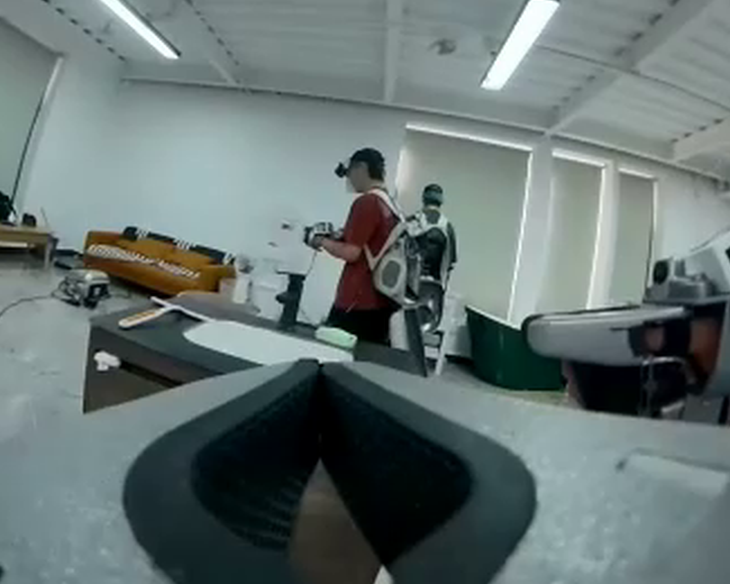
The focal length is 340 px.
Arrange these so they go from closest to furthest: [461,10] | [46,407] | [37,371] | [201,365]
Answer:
[201,365] < [46,407] < [37,371] < [461,10]

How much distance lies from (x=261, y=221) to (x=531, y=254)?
10.512ft

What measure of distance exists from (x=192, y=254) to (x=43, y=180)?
2.266 meters

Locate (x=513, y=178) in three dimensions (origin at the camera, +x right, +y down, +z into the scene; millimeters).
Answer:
(1828, -1286, 3817)

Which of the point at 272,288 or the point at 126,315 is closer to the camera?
the point at 126,315

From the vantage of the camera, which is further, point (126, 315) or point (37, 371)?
point (37, 371)

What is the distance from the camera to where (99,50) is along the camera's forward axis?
2.865 m

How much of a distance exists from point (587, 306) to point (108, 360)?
469.6 centimetres

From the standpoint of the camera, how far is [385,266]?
1.641 metres

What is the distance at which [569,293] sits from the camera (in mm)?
3970

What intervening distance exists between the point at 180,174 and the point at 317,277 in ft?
7.242

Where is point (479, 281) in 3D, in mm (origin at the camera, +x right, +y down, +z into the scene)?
(1341, -86, 3988)

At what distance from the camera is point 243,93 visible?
3.558 metres

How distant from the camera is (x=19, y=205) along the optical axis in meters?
2.824

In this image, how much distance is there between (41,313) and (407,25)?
12.274 ft

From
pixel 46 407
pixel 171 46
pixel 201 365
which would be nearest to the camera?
pixel 201 365

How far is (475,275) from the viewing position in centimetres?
397.5

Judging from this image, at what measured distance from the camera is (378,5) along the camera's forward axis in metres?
1.966

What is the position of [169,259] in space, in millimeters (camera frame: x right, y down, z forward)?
(-2223, -283, 3502)

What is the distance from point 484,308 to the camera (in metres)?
4.033

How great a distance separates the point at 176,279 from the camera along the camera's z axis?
3.216 m

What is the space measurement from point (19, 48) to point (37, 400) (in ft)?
12.850

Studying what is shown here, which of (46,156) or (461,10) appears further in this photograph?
(46,156)
